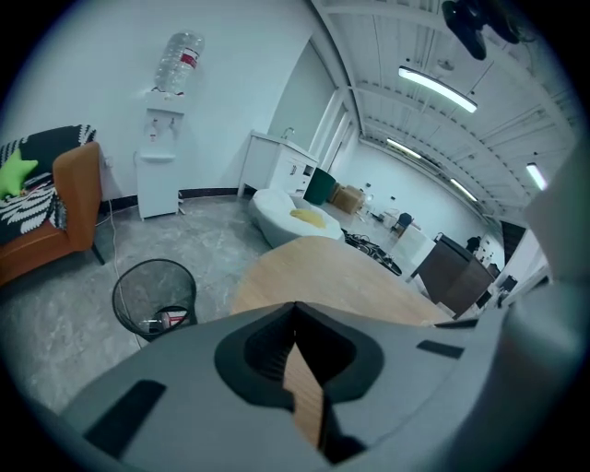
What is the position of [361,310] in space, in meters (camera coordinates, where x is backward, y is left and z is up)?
(-0.224, -0.126, -0.132)

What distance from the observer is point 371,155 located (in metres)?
4.656

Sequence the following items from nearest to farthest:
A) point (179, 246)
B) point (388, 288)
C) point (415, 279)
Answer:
point (388, 288)
point (179, 246)
point (415, 279)

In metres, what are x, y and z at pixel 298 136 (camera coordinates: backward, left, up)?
(-2.147, -0.092, 1.812)

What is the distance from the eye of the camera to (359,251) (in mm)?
445

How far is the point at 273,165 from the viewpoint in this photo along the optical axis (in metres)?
1.305

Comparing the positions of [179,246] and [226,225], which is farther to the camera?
[226,225]

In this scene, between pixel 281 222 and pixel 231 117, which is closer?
pixel 281 222

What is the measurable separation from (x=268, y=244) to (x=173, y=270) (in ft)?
2.142

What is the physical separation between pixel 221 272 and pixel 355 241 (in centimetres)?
150.4

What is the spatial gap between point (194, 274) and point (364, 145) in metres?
6.612

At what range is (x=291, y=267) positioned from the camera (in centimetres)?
25.5

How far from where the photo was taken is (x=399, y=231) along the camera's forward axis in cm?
420.2

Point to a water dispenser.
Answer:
[156, 175]

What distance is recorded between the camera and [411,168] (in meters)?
4.011

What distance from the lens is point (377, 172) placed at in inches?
186.34

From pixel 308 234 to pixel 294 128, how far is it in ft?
6.711

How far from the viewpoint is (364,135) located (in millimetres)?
4350
